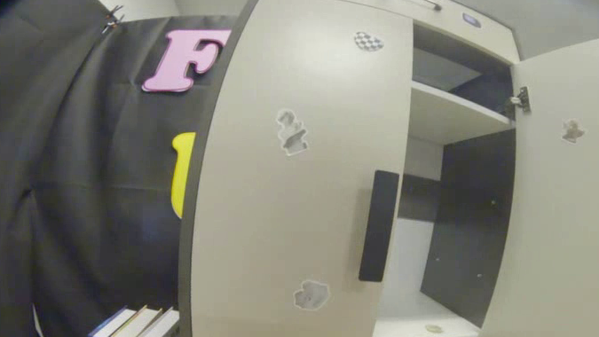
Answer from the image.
Distance between the shelves seen at x=452, y=113 and the spot at x=470, y=159 please
Measure in centimeters.
Answer: 16.8 cm
Need depth of the dark vertical handle seen at x=378, y=226 from the camera. Measure in centimeters.
Answer: 31.2 cm
From the viewpoint of this shot, is the spot at x=453, y=146 under 30 cm away?
Answer: no
From the camera, how far is the shelves seen at x=452, y=113 (centimeters)?
Answer: 46.7 cm
Tell me if the spot at x=303, y=160 is farther away than the spot at x=138, y=283.
Answer: no
Looking at this photo, what's the depth of the spot at x=221, y=133 (centimeters)?
Answer: 34.4 cm
